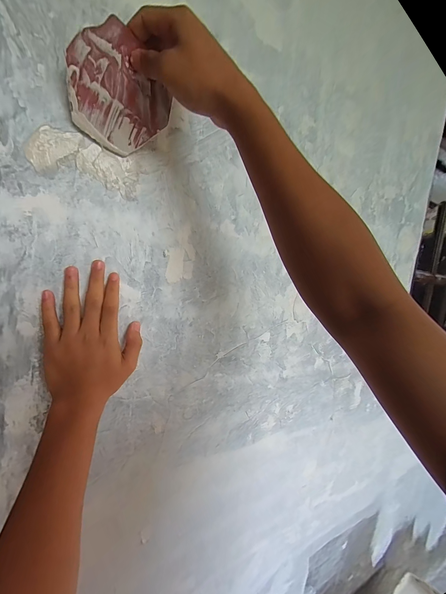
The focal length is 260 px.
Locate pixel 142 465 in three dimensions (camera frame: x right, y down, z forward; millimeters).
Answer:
(-124, 260, 394)

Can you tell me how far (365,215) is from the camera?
0.554 meters

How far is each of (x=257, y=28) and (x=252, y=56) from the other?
39 millimetres

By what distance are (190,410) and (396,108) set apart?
710 mm

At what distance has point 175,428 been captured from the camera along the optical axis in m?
0.411

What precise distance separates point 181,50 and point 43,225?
0.219 meters

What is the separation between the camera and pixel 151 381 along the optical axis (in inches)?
14.81

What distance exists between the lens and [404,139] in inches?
21.75

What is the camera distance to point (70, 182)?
0.939ft

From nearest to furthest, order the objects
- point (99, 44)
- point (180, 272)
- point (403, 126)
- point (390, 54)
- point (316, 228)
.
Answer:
point (316, 228)
point (99, 44)
point (180, 272)
point (390, 54)
point (403, 126)

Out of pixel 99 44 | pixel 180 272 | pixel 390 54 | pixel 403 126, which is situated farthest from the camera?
pixel 403 126

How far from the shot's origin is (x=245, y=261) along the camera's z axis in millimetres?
422

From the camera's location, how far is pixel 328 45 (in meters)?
0.416

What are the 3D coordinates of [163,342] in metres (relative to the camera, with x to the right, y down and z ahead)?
(-0.087, 0.067, 0.376)

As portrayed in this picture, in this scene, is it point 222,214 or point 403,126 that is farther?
point 403,126

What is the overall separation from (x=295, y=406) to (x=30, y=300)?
50.8cm

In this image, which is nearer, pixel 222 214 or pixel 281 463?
pixel 222 214

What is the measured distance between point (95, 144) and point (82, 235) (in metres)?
0.103

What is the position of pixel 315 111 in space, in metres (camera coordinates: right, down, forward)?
(0.156, -0.314, 0.432)

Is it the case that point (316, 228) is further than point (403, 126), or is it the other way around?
point (403, 126)

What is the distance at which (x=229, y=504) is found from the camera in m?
0.502

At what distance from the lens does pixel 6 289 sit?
0.276 metres

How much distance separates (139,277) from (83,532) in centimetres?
36.4
